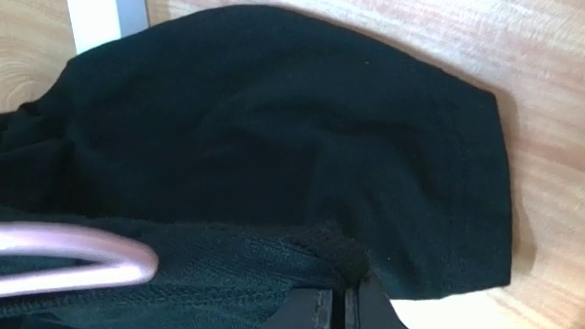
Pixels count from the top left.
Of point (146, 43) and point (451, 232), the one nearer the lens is point (451, 232).
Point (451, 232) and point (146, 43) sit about one hundred fifty-eight millimetres from each other.
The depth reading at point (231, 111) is two hundred seventy-two millimetres.
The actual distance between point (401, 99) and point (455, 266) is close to sixty-five millimetres.
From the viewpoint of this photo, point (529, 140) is two hundred twelve millimetres away.
